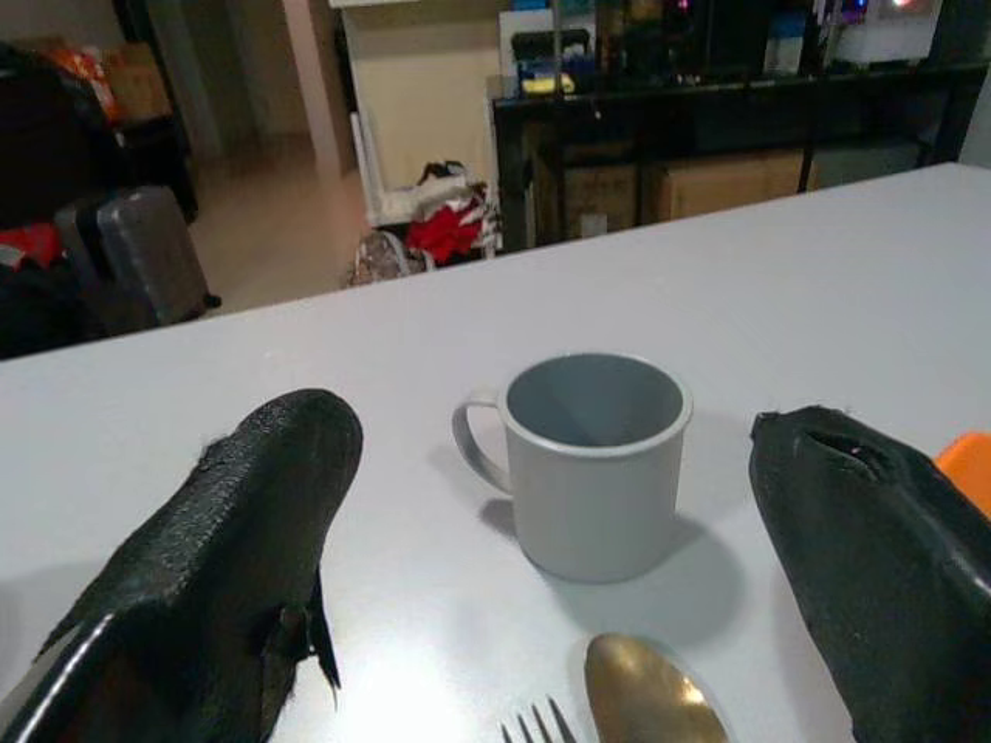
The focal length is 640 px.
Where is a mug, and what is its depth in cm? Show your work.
Position in the image: (593, 421)
Edge pixels: (457, 444), (677, 480)
Apparent size = √((677 − 457)² + (480 − 444)²) = 223 px
True size ≈ 10.9 cm
Depth = focal length × true size ÷ apparent size = 640 × 10.9 ÷ 223 = 31.3 cm
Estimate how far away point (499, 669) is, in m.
0.255
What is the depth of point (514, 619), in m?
0.275
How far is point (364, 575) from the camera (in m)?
0.304
